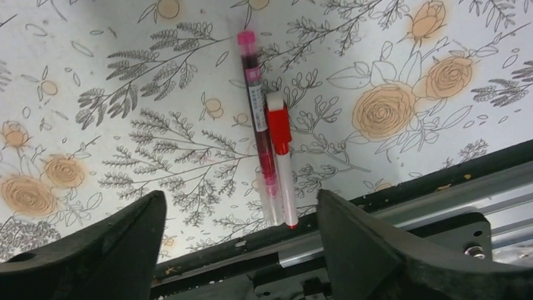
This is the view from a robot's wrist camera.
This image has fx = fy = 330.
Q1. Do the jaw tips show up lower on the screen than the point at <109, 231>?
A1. No.

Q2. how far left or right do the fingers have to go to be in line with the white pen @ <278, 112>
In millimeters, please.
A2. Right: 22mm.

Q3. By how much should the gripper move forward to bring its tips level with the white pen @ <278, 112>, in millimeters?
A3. About 63mm.

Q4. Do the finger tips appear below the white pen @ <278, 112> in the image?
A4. Yes.

